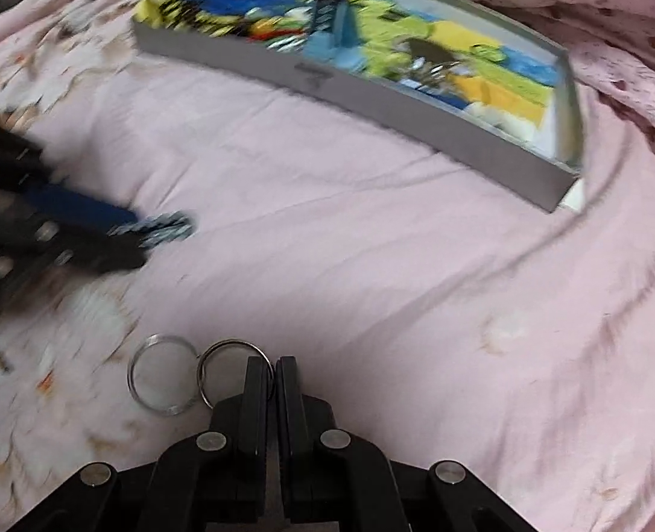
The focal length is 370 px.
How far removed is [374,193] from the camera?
0.176m

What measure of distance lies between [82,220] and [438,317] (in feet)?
0.507

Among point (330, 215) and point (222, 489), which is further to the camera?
point (330, 215)

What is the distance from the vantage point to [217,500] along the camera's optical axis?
62 mm

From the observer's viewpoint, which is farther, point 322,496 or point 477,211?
point 477,211

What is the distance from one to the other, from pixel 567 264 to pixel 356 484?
157mm

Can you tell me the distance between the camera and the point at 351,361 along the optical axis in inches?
5.11

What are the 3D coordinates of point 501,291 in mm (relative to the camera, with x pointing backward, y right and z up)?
(-150, 77, -11)

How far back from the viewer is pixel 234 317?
0.135 m

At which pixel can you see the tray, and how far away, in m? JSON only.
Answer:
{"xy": [395, 100], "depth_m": 0.188}

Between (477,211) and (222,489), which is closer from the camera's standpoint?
(222,489)

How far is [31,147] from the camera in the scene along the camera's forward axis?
0.419ft

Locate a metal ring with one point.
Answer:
(227, 372)

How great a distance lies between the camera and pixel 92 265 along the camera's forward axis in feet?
0.426

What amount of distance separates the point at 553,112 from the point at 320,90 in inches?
8.03

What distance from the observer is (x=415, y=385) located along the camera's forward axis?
4.95 inches

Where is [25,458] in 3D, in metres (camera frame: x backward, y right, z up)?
(-0.089, -0.109, -0.073)

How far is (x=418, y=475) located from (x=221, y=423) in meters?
0.050

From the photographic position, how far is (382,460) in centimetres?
7.3
